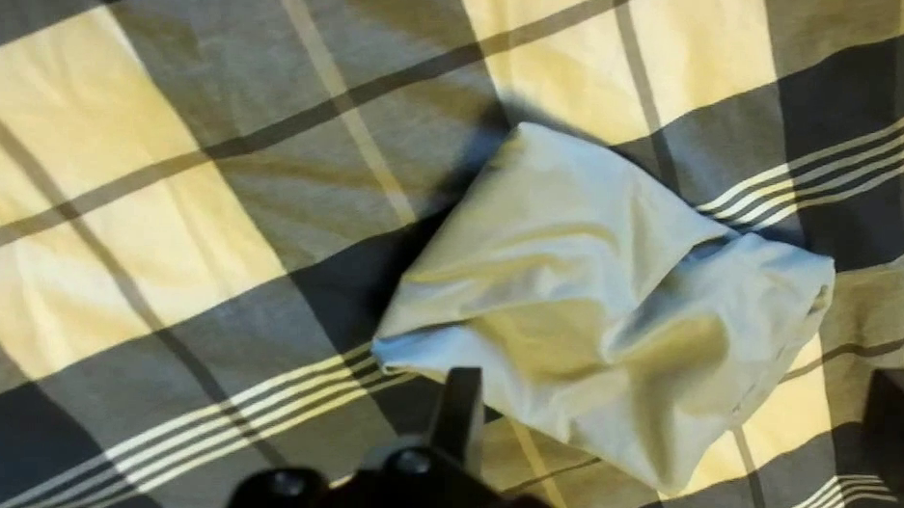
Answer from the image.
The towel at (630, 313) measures 17.3 cm across.
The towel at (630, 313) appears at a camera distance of 43.7 cm.
